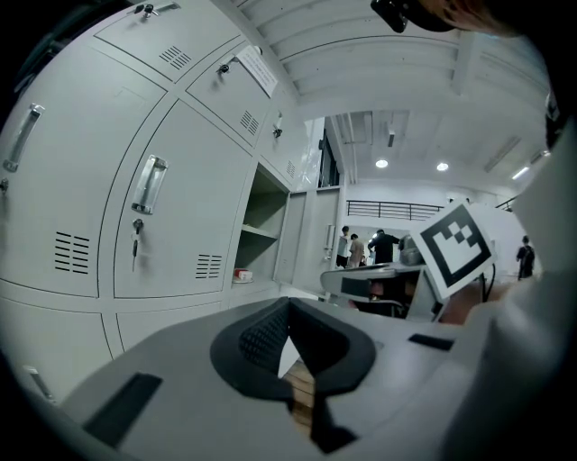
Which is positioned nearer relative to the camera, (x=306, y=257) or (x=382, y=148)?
(x=306, y=257)

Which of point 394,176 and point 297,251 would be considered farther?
point 394,176

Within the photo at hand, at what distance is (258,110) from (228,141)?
0.207 metres

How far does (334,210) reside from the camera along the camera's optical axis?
0.501 m

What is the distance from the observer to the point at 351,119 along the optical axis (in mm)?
3502

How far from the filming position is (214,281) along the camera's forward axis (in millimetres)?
326

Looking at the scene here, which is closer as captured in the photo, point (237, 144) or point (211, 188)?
point (211, 188)

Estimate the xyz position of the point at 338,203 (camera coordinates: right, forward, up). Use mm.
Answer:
(188, 489, 104)

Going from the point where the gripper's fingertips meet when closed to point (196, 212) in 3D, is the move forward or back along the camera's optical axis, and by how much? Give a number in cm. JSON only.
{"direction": "forward", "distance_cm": 16.4}

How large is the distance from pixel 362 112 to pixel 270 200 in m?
4.959

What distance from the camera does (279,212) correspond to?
27.46 inches

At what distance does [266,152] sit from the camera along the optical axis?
0.458m

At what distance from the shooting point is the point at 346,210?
20.592 ft

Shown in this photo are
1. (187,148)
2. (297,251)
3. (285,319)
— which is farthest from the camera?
(297,251)

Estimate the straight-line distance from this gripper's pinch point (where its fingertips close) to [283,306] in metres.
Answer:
0.021

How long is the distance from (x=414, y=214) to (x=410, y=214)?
0.184 m

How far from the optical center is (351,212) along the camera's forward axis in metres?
6.175

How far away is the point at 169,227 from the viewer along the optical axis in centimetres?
22.6

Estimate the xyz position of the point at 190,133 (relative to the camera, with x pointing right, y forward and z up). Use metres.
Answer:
(-0.219, 0.227, 0.217)

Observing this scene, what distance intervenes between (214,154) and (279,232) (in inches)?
17.92

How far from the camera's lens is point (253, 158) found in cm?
40.8

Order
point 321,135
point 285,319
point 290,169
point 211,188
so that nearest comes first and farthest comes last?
point 285,319
point 211,188
point 290,169
point 321,135

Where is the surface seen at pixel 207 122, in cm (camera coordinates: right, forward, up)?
(-19.8, 25.4, 26.6)

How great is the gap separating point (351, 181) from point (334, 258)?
6984 mm

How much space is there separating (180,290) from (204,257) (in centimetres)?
9.6

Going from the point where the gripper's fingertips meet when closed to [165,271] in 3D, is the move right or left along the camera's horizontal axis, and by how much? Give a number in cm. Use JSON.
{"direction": "left", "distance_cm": 26.3}

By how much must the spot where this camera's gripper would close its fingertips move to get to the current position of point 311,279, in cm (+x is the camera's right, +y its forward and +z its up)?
(7.9, 38.4, -13.3)
